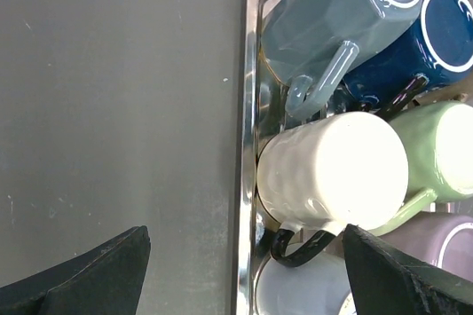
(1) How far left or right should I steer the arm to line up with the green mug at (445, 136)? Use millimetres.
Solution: Right 153 mm.
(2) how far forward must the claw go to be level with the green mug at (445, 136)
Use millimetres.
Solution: 121 mm.
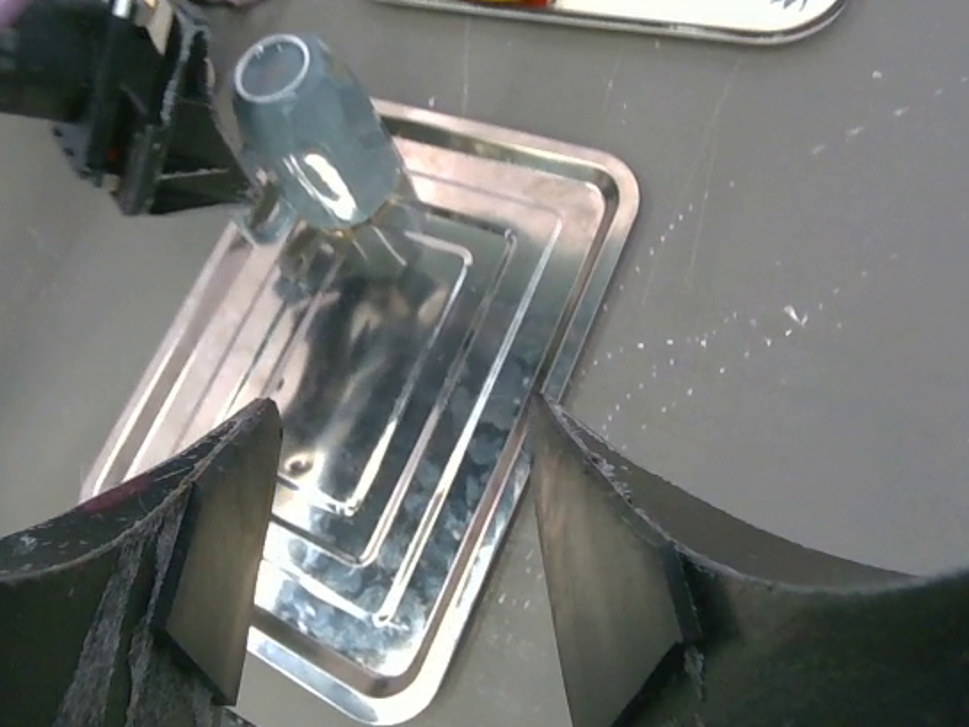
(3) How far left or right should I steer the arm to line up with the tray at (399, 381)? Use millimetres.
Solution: Left 9 mm.
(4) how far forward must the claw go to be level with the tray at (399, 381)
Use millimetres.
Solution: 165 mm.
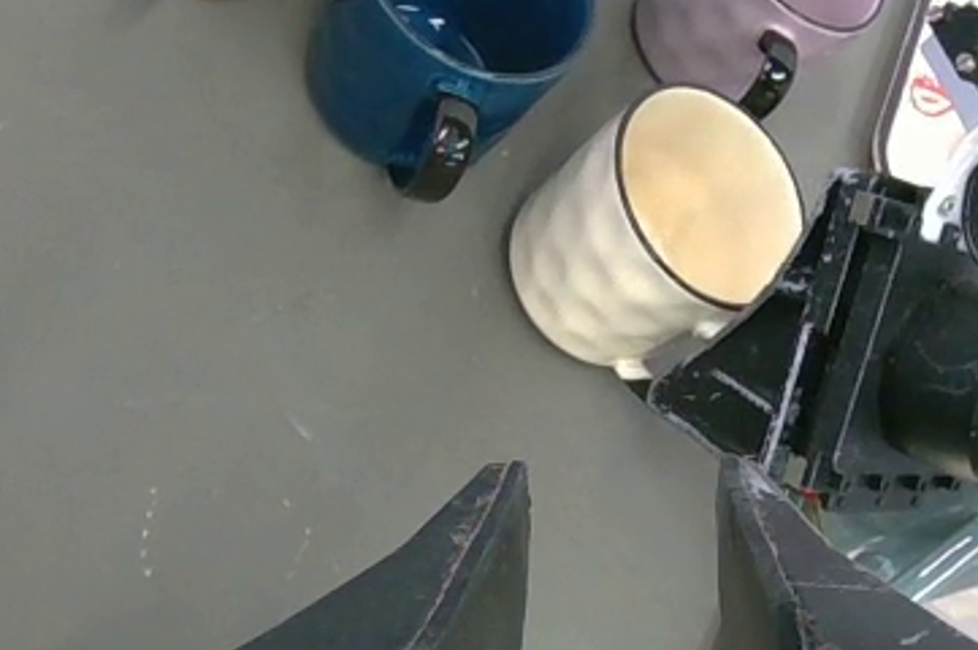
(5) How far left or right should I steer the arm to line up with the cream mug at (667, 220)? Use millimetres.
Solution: Right 18 mm.
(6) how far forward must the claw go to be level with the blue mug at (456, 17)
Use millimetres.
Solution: 304 mm.
